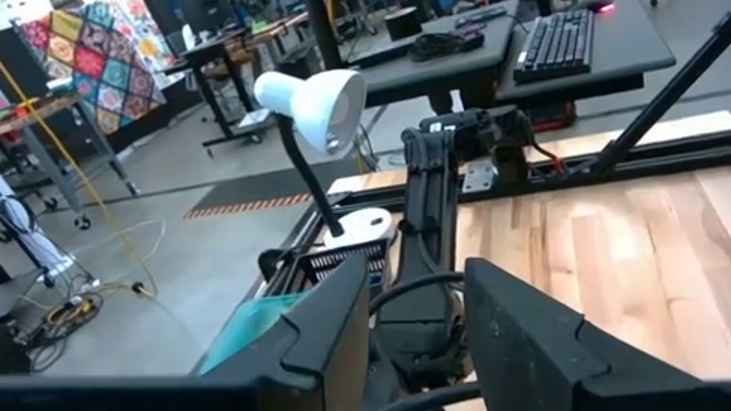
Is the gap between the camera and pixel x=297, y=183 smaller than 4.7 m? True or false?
True
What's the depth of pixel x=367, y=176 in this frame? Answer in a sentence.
Pixel x=367, y=176 sits about 1.05 m away.
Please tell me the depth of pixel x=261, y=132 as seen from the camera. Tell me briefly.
Roughly 4.74 m.
